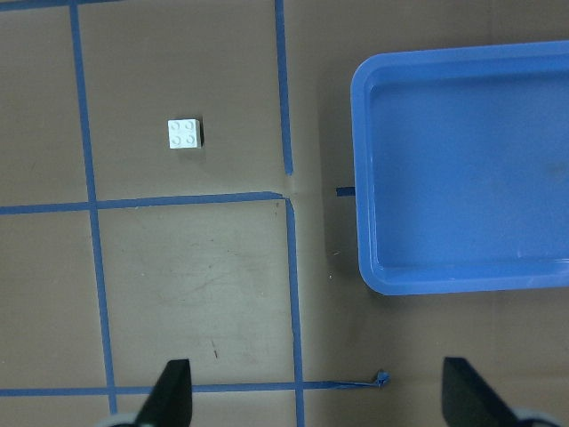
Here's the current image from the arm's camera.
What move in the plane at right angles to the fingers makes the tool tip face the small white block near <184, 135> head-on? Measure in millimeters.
left 132 millimetres, up 112 millimetres

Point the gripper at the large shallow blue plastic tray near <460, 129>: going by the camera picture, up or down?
up

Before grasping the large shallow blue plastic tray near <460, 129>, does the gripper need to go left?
no

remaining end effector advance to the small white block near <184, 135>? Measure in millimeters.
324 millimetres

